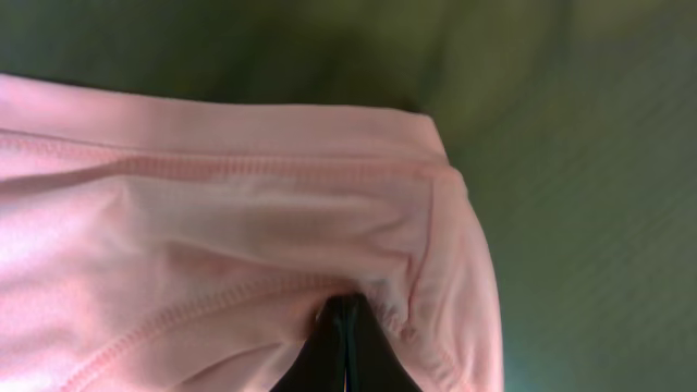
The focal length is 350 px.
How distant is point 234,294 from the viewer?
9.5cm

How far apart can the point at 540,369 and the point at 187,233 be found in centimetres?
10.6

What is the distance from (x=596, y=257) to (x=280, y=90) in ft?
0.331

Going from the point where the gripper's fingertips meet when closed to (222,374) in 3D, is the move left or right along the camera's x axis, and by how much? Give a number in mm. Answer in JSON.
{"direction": "left", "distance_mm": 33}

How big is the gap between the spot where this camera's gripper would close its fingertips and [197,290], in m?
0.041

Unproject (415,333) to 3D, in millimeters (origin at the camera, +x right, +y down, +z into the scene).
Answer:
(18, 37, 93)

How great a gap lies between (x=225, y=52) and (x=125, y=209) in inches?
1.92

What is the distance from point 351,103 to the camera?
9.3 centimetres

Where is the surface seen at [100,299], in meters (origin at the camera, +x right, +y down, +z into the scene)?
(-0.066, 0.028, 0.094)

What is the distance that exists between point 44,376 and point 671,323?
17.7cm

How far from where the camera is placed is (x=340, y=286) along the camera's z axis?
0.307 ft

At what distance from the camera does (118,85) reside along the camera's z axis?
0.299 ft

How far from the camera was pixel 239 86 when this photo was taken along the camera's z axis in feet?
0.313

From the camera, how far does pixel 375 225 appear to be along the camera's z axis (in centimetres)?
9.3

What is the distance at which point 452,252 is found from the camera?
0.092 metres

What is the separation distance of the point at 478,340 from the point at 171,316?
3.29 inches

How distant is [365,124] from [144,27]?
6.3 centimetres

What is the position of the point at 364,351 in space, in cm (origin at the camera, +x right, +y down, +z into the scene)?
(0.3, 2.9, 6.4)

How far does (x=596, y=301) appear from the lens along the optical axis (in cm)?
10.1

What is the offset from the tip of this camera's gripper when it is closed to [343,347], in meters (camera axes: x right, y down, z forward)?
(0.000, -0.004, -0.024)

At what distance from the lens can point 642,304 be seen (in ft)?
0.334
